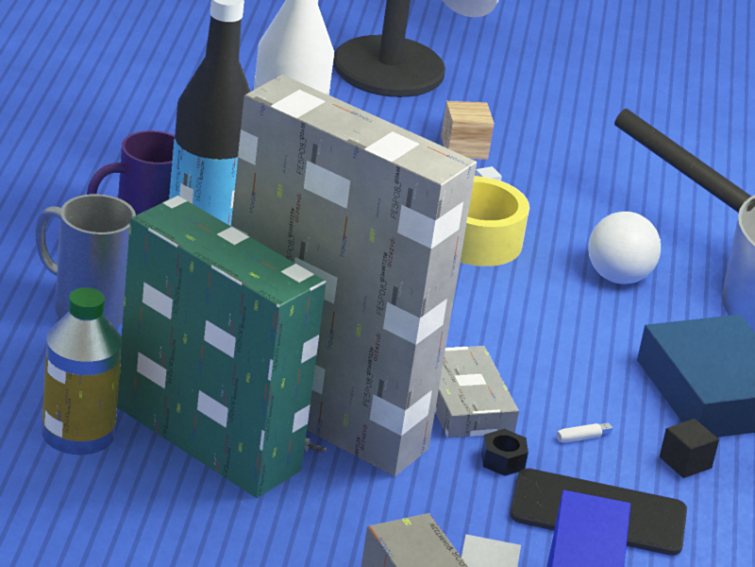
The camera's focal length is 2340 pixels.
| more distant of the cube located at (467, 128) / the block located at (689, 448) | cube |
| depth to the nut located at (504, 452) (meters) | 2.1 |
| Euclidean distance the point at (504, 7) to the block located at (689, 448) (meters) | 0.9 |
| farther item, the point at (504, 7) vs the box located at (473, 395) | point at (504, 7) |
